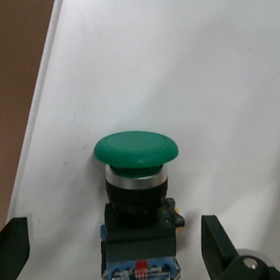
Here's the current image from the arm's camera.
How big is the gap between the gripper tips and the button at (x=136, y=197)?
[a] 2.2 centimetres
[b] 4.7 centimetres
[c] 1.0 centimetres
b
